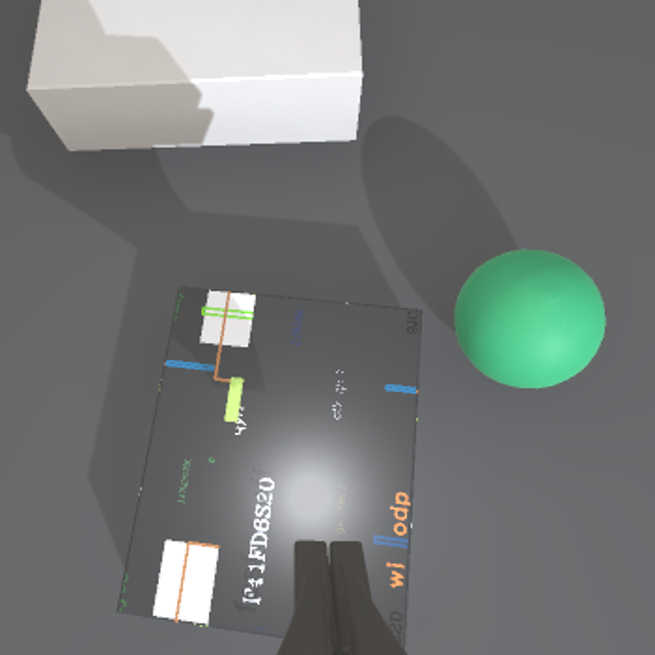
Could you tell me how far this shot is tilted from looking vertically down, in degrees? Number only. 17
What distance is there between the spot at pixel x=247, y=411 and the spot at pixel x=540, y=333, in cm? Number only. 8.7
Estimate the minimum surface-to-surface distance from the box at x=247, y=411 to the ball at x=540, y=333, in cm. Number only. 1.0
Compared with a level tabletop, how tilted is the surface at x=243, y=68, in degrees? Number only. 1
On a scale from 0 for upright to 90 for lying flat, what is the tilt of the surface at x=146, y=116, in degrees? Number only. 0
